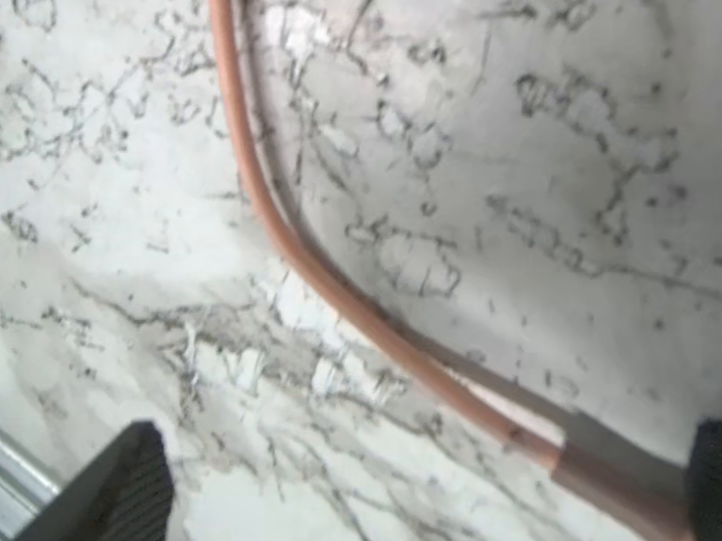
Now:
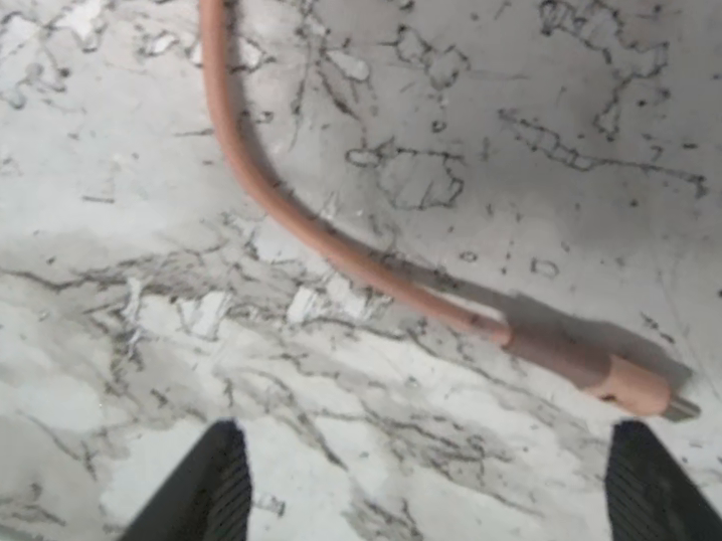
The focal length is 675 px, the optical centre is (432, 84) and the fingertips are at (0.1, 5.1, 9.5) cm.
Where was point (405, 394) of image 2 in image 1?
[429, 495]
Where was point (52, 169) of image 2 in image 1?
[124, 217]
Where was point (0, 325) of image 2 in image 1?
[103, 347]
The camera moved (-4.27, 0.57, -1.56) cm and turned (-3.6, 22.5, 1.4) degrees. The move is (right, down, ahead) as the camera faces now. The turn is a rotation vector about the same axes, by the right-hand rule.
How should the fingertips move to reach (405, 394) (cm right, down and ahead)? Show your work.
In image 1: (429, 495)
Lens distortion: small
Corrected for the turn = (429, 495) rotated by (3.6, -22.5, -1.4) degrees = (165, 471)
Shift in x = 165 − 405 = -240 px
Pixels from centre = 165 − 432 = -267 px
Depth = (focal length × move right − pixels from centre × move ahead) / shift = (675 × (-4.27) − (-267) × (-1.56)) / (-240) = (-2882.25 − 416.52) / (-240) = -3298.77 / (-240) = 13.7 cm
Right of the camera ≈ -0.5 cm
Down from the camera ≈ 5.9 cm
From the fingertips = (right, down, depth) − fingertips = (-0.5, 5.9, 13.7) − (0.1, 5.1, 9.5) = (-0.6, 0.8, 4.2) cm
Between the fingers? no
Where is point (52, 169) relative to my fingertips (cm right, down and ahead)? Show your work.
In image 1: (124, 217)
Lens distortion: small
Corrected for the turn = (124, 217) rotated by (3.6, -22.5, -1.4) degrees = (-280, 223)
Shift in x = -280 − 52 = -332 px
Pixels from centre = -280 − 432 = -712 px
Depth = (focal length × move right − pixels from centre × move ahead) / shift = (675 × (-4.27) − (-712) × (-1.56)) / (-332) = (-2882.25 − 1110.72) / (-332) = -3992.97 / (-332) = 12.0 cm
Right of the camera = (x − centre x) × depth / focal length = (52 − 432) × 12.0 / 675 = -6.8 cm
Down from the camera = (y − centre y) × depth / focal length = (169 − 84) × 12.0 / 675 = 1.5 cm
From the fingertips = (right, down, depth) − fingertips = (-6.8, 1.5, 12.0) − (0.1, 5.1, 9.5) = (-6.9, -3.6, 2.5) cm
Between the fingers? no
